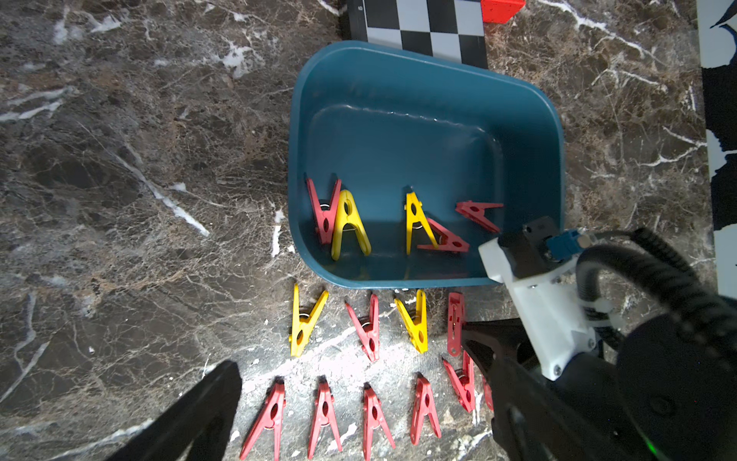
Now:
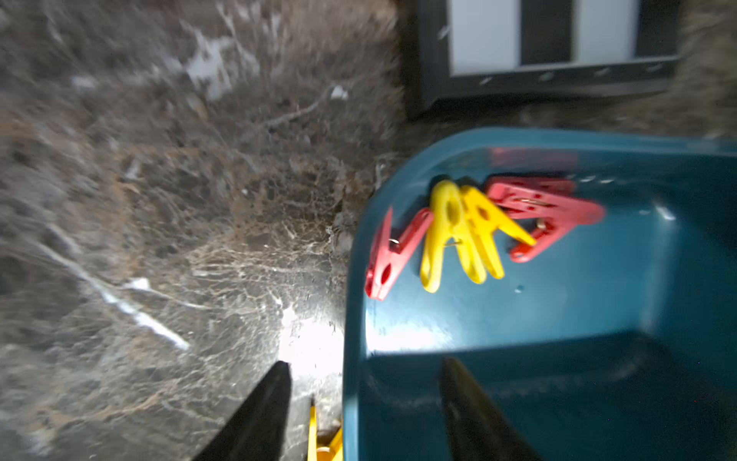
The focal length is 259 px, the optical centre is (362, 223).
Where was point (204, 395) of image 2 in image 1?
[217, 272]
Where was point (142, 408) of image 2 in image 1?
[170, 281]
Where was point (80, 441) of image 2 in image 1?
[119, 305]
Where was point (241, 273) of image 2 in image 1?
[248, 184]
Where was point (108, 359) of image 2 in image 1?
[150, 240]
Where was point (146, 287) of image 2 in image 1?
[184, 189]
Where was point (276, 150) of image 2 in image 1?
[273, 109]
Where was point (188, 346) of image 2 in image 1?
[208, 233]
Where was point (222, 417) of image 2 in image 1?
[229, 291]
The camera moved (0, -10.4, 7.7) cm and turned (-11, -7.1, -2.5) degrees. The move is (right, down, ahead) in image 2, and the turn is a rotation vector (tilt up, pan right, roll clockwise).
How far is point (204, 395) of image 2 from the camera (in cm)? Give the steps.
Match in image 1: (217, 272)
Lens distortion: small, but non-square pixels can throw off triangulation
Estimated depth ~ 15.2 cm
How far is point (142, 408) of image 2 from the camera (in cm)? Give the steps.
Match in image 1: (170, 281)
Lens distortion: small, but non-square pixels can throw off triangulation
Estimated depth ~ 14.7 cm
